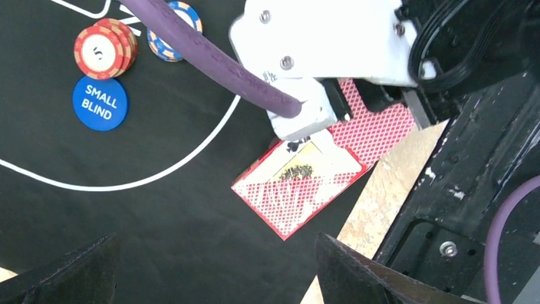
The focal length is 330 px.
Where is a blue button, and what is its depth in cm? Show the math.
Location: (100, 100)
Edges: (73, 101), (127, 107)
Apparent span = √((127 - 73)² + (107 - 101)²) = 54 px
Physical span ≈ 4.8 cm
Distance from the camera = focal length × physical span / apparent span = 330 × 4.8 / 54 = 29.3 cm
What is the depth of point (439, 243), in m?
0.28
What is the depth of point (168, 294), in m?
0.33
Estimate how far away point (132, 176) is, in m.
0.30
